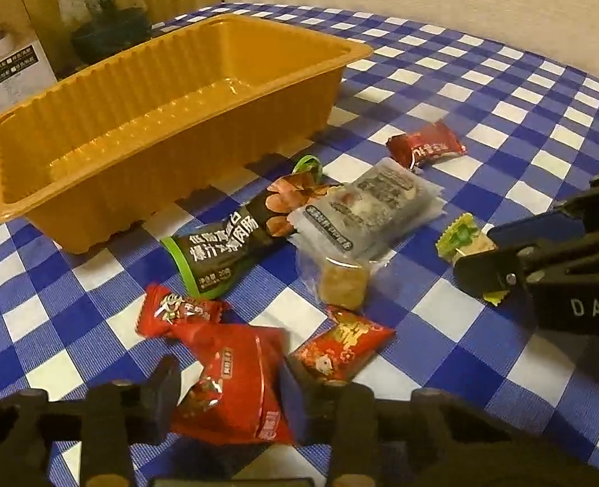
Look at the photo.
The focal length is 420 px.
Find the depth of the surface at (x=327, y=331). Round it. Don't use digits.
eighteen centimetres
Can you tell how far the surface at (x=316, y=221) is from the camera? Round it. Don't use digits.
twenty-one centimetres
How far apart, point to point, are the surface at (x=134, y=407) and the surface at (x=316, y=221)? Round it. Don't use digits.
fourteen centimetres
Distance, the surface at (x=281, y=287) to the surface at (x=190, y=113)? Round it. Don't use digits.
twenty-three centimetres
